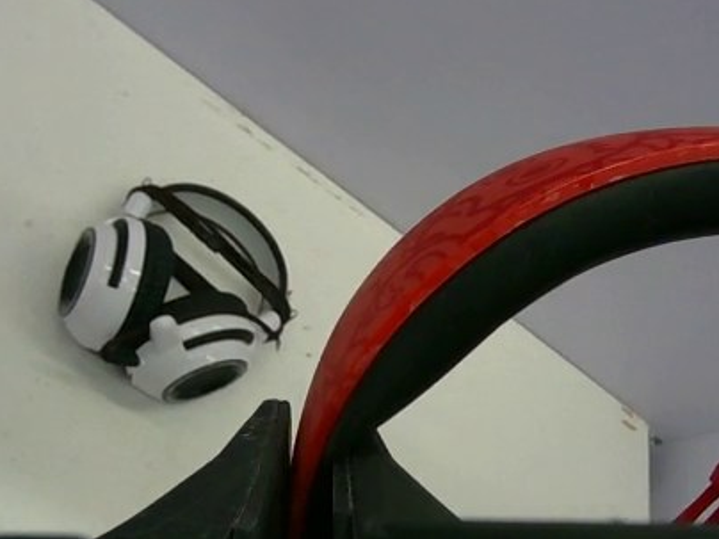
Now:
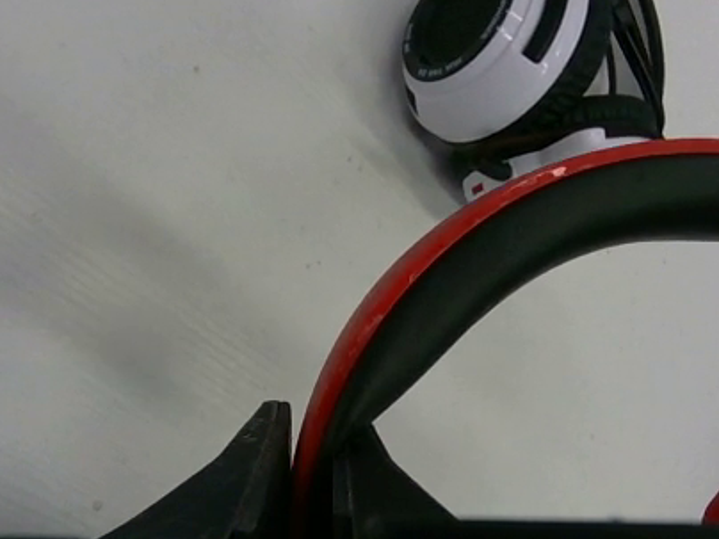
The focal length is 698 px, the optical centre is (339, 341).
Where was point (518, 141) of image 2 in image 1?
[132, 335]
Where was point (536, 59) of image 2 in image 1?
[116, 285]
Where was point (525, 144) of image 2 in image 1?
[139, 336]
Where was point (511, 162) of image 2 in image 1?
[138, 352]
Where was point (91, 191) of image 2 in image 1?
out of view
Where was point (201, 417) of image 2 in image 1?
out of view
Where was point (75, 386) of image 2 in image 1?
out of view
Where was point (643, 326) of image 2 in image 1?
hidden
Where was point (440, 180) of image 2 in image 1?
[122, 378]
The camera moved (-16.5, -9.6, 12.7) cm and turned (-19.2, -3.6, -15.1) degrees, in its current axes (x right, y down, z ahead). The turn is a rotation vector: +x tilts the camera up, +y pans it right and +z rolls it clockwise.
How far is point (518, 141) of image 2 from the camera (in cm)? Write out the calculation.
Same point in image 1: (132, 335)
Lens distortion: small
With the camera's turn undone = (132, 335) rotated by (19.2, 3.6, 15.1) degrees = (207, 43)
Parallax in x = 207 − 518 = -311 px
Pixels from centre = 207 − 339 = -132 px
Depth = (focal length × move right − pixels from centre × move ahead) ÷ parallax = (698 × (-16.5) − (-132) × 12.7) ÷ (-311) = (-11517 − (-1676.4)) ÷ (-311) = -9840.6 ÷ (-311) = 31.6 cm
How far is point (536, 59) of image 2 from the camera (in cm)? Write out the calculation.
Same point in image 1: (116, 285)
Lens distortion: small
With the camera's turn undone = (116, 285) rotated by (19.2, 3.6, 15.1) degrees = (200, -18)
Parallax in x = 200 − 536 = -336 px
Pixels from centre = 200 − 339 = -139 px
Depth = (focal length × move right − pixels from centre × move ahead) ÷ parallax = (698 × (-16.5) − (-139) × 12.7) ÷ (-336) = (-11517 − (-1765.3)) ÷ (-336) = -9751.7 ÷ (-336) = 29.0 cm
